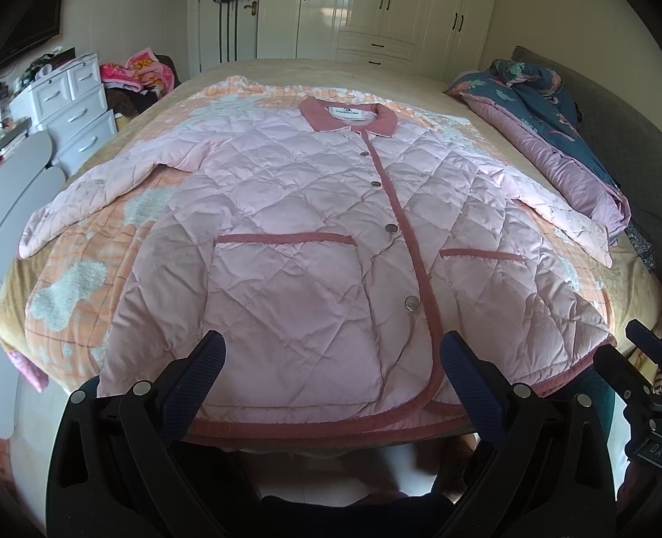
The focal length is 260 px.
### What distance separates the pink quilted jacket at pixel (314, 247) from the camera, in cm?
25.4

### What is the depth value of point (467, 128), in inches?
28.2

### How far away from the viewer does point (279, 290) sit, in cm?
22.3

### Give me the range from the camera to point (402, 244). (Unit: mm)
282

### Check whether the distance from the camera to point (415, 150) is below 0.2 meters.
no

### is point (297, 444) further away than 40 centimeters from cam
no

